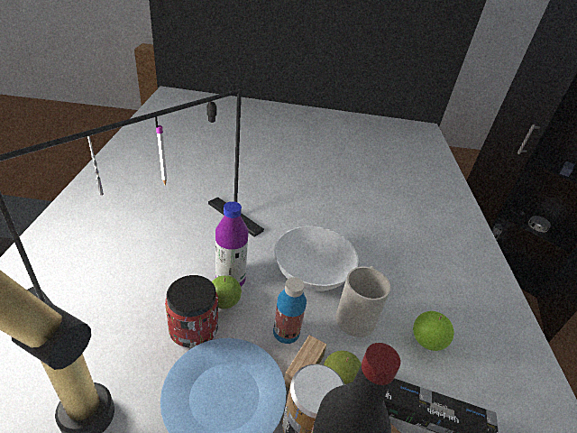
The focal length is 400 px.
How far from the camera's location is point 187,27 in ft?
4.470

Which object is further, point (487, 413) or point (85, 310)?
point (85, 310)

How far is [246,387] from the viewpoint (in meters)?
0.612

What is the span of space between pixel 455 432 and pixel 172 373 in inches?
16.85

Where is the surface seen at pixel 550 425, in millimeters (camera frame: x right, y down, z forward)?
(411, 328, 622)

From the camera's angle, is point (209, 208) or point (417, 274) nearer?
point (417, 274)

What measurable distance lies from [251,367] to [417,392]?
25.8cm

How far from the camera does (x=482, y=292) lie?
83.2cm

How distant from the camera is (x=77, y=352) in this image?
1.450 feet

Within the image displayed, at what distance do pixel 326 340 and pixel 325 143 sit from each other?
29.00 inches

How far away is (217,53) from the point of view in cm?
140.8

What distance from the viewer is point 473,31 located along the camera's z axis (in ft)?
4.267

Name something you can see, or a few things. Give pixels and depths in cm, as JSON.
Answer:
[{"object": "bottle", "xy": [289, 311], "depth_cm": 63.1}, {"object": "plate", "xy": [224, 390], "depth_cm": 60.5}, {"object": "box", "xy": [436, 410], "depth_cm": 58.1}]

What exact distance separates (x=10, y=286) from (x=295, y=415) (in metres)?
0.356

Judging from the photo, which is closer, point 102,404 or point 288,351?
point 102,404

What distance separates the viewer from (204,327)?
0.632 m

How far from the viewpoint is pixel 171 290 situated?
2.061ft

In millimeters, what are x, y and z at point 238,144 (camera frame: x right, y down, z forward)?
(-103, -147, 812)
